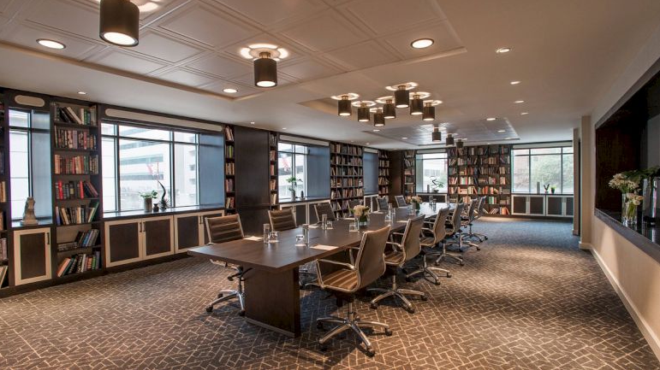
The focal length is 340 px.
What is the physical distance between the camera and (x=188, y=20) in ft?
8.66

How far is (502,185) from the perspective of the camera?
40.9 ft

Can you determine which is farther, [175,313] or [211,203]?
[211,203]

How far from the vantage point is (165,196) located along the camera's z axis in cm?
680

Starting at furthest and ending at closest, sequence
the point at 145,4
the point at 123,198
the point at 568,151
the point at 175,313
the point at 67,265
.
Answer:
the point at 568,151
the point at 123,198
the point at 67,265
the point at 175,313
the point at 145,4

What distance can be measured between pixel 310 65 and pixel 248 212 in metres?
4.73

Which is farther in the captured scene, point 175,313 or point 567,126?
point 567,126

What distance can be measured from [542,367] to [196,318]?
3145mm

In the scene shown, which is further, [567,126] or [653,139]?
[567,126]

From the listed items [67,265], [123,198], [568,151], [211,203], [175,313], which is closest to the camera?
[175,313]

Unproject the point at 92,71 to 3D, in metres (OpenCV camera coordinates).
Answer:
(-2.61, -1.25, 3.74)

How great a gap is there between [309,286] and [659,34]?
425 cm

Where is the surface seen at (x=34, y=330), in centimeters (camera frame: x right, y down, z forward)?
(-287, 141, 331)

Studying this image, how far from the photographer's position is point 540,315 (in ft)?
11.7

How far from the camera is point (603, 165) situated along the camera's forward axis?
5.67 meters

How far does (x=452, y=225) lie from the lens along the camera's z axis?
233 inches

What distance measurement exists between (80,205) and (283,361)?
4.43 metres

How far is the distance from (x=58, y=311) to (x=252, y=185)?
4.41m

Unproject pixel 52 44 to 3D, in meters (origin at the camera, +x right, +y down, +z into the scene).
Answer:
(-2.50, -1.27, 3.07)

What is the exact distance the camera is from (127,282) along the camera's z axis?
485cm

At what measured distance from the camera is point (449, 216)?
7.15 metres

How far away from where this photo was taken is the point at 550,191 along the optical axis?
464 inches

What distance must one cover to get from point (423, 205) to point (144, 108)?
20.0 feet
